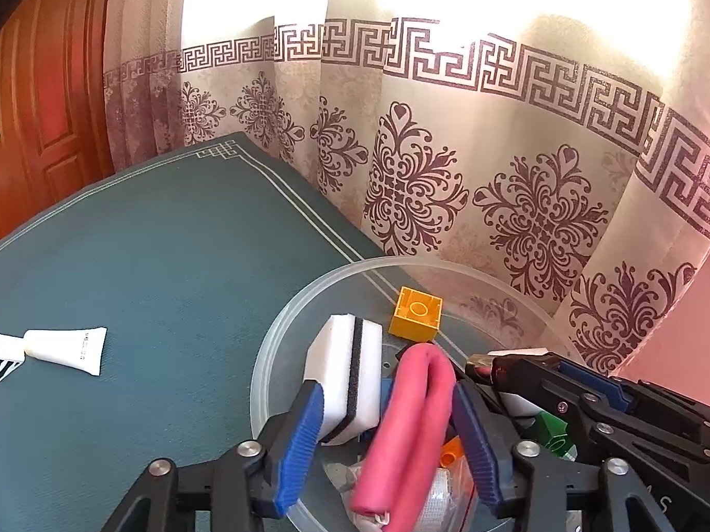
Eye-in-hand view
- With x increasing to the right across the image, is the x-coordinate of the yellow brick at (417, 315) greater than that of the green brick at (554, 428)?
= no
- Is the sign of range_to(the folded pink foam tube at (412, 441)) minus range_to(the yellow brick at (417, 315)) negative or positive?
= negative
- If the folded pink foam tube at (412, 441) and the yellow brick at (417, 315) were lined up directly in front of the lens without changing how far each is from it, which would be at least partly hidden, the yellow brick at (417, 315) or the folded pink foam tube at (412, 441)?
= the yellow brick
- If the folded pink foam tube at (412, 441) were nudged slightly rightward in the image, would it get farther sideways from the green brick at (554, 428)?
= no
